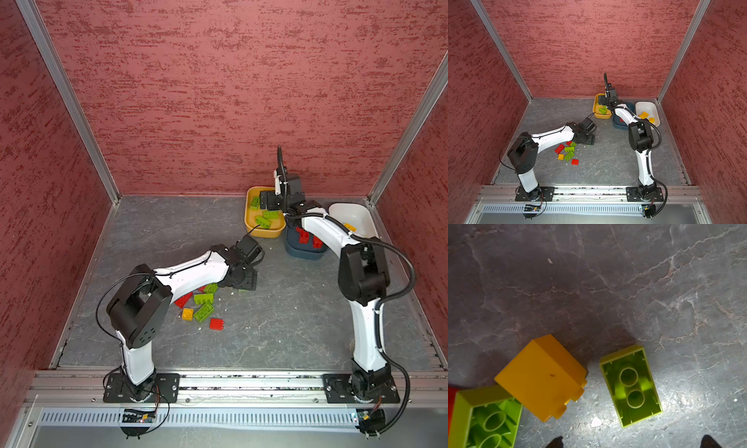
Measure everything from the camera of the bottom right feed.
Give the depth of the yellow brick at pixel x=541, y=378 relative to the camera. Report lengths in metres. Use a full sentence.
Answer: Relative to the camera, the yellow brick at pixel x=541, y=378 sits at a depth of 0.113 m.
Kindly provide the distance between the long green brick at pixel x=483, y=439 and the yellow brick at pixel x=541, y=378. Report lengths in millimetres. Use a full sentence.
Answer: As the crow flies, the long green brick at pixel x=483, y=439 to the yellow brick at pixel x=541, y=378 is 56 mm.
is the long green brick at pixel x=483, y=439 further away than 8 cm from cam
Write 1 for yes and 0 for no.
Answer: 1
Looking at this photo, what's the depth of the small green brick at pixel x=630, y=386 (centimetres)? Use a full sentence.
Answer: The distance from the camera to the small green brick at pixel x=630, y=386 is 11.9 cm.
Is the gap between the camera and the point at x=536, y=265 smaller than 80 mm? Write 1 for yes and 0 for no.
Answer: 0
